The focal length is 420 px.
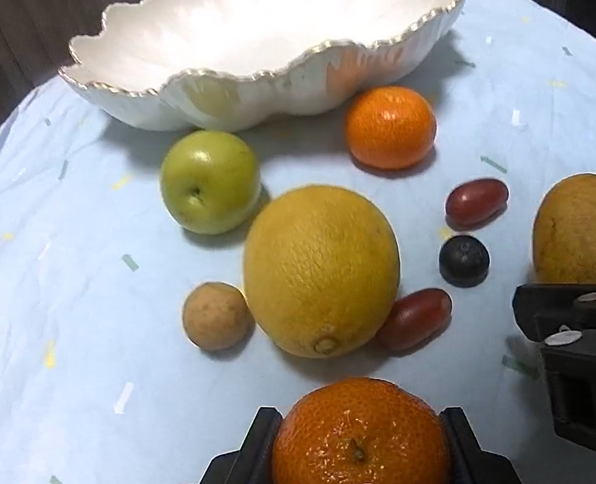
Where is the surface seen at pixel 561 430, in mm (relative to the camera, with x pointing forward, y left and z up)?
(57, -45, -32)

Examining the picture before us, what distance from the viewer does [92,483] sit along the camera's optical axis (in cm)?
13.3

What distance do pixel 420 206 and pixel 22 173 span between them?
29.3 cm

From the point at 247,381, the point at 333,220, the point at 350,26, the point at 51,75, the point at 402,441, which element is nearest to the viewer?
the point at 402,441

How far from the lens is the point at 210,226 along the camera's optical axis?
0.608 ft

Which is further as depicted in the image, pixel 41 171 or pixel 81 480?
pixel 41 171

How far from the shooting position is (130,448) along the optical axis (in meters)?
0.140

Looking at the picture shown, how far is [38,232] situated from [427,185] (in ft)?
0.754

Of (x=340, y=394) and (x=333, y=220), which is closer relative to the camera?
(x=340, y=394)

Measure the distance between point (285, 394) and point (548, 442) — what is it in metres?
0.096

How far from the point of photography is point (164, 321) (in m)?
0.174

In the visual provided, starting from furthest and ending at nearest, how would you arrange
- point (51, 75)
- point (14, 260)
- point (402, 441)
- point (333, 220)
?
point (51, 75)
point (14, 260)
point (333, 220)
point (402, 441)

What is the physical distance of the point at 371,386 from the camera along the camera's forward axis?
0.321 feet

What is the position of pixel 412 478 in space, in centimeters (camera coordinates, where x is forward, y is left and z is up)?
(7.8, -2.4, -5.1)

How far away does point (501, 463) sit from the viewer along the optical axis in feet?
0.241

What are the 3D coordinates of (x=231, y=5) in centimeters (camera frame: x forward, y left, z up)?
(35.0, 6.9, 22.4)

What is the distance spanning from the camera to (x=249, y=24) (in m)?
0.348

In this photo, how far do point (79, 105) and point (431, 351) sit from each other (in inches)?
13.70

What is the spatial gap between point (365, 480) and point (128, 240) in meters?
0.175

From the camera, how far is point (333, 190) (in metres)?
0.142

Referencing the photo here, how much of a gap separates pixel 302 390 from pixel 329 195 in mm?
69

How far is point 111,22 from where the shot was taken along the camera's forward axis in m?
0.300

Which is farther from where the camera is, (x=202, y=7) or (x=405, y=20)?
(x=202, y=7)
